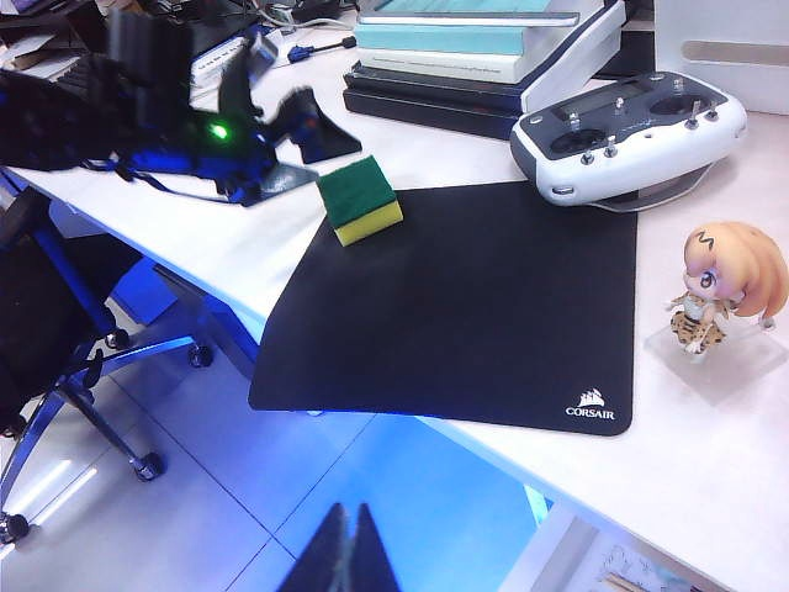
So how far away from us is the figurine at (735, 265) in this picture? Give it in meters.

It's roughly 0.305m from the lens.

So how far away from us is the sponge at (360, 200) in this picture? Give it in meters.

It's roughly 0.557m from the lens.

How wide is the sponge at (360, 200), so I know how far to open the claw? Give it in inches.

Looks like 2.7in.

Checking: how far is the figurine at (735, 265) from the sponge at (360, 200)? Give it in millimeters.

approx 344mm

